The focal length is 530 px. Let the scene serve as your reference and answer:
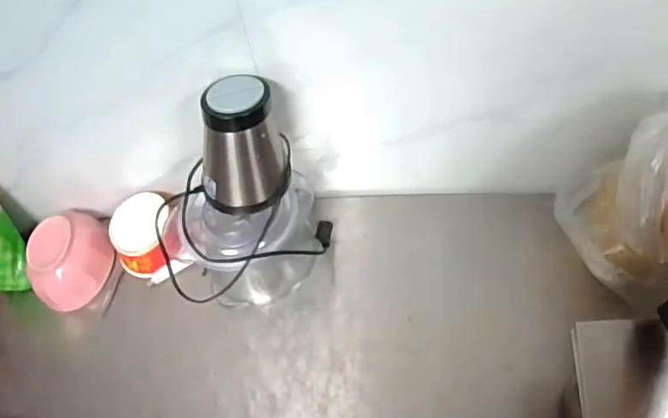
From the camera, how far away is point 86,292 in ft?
2.40

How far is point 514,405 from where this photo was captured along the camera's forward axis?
1.910ft

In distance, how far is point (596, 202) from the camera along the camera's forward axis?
569mm

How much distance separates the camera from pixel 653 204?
1.551 feet

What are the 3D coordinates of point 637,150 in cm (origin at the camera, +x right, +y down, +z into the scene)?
(30.4, -7.4, 48.2)

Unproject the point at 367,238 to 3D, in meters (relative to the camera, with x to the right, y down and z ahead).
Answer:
(0.045, 0.040, 0.707)

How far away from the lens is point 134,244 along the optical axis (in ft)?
2.29

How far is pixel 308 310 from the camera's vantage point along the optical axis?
679mm

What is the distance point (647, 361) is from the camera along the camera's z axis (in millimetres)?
485

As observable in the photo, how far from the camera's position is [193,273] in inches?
27.78

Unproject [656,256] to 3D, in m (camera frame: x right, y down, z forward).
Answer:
(0.351, 0.039, 0.506)

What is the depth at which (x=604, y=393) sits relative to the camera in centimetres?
44.2
